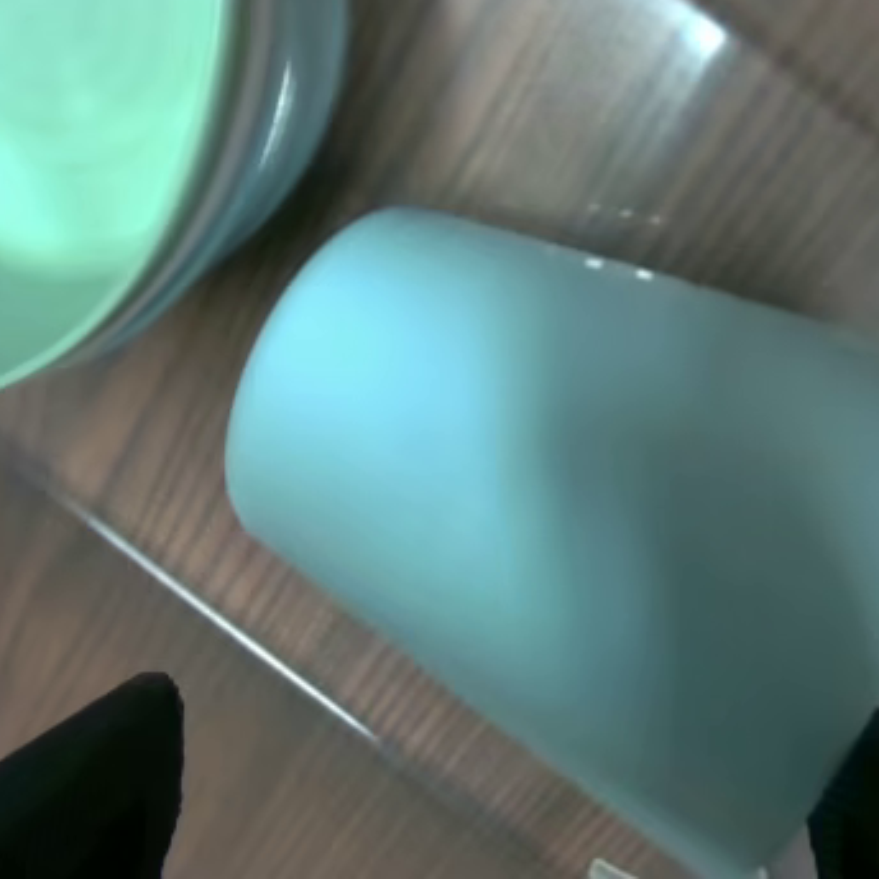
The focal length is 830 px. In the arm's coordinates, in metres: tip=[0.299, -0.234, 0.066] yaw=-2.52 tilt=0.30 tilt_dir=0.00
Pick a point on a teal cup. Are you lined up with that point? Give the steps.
Teal cup: pixel (601, 522)
Spot straight below the gripper: (498, 695)
Error right in the picture ≈ 0.011 m
Error up in the picture ≈ 0.023 m
Picture right, in the arm's axes = (cos(yaw), sin(yaw)) = (cos(-2.52), sin(-2.52)) = (-0.813, -0.582)
Picture up, in the arm's axes = (-sin(yaw), cos(yaw)) = (0.582, -0.813)
Move = error right × picture right + error up × picture up = 0.011 × (-0.813, -0.582) + 0.023 × (0.582, -0.813) = (0.004, -0.025) m
New position = tip + move = (0.299, -0.234) + (0.004, -0.025) = (0.303, -0.259) m
Distance to move = √(0.004² + (-0.025)²) = 0.025 m
Lined up (within 0.02 m)? 0.025 ≥ 0.02, so no
